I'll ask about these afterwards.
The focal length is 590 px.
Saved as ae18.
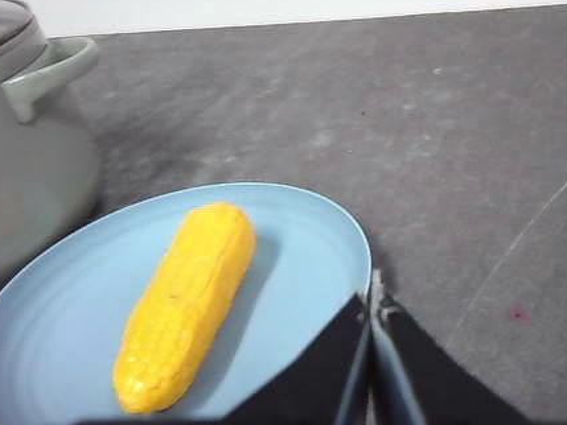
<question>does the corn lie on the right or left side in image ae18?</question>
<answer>left</answer>
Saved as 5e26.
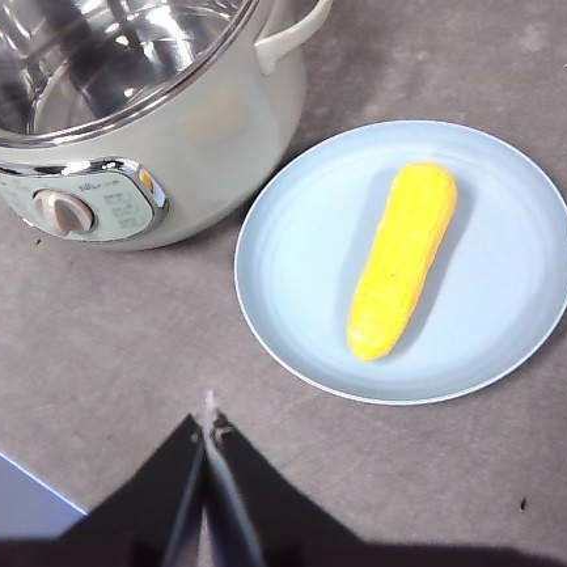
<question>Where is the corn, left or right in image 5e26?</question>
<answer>right</answer>
